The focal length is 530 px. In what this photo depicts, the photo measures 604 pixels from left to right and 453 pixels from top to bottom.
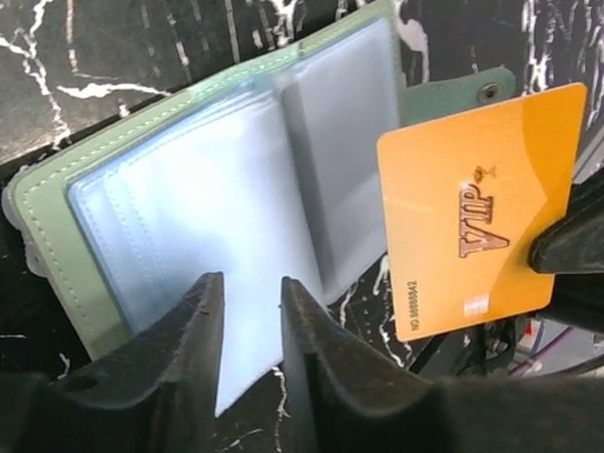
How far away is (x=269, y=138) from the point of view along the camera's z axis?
0.533 ft

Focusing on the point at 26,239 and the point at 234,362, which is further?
the point at 234,362

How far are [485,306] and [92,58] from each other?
0.469 feet

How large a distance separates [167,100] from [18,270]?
0.059m

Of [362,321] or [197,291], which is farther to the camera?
[362,321]

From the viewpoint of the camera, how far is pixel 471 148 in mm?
142

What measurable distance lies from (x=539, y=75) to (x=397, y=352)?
8.32 inches

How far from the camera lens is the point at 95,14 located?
123 mm

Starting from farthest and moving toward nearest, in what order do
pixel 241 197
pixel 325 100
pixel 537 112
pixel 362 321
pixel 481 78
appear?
pixel 362 321 → pixel 481 78 → pixel 325 100 → pixel 241 197 → pixel 537 112

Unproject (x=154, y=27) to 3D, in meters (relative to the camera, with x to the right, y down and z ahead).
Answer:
(-0.039, -0.053, 0.137)

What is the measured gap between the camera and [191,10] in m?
0.145

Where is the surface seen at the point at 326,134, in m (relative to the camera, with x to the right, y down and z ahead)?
(0.008, -0.032, 0.184)

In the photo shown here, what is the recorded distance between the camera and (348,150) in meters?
0.196

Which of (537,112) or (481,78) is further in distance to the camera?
(481,78)

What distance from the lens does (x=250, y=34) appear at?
163mm

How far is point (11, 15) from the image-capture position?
109 millimetres

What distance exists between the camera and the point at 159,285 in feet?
0.474

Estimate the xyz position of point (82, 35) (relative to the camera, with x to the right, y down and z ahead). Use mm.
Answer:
(-53, -46, 122)

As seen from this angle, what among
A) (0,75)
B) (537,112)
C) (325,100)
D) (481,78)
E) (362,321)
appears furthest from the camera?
(362,321)

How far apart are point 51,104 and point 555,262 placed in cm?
15.0

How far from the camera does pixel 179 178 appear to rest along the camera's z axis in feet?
0.461

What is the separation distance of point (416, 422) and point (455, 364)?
340 mm

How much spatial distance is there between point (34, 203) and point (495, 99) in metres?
0.197
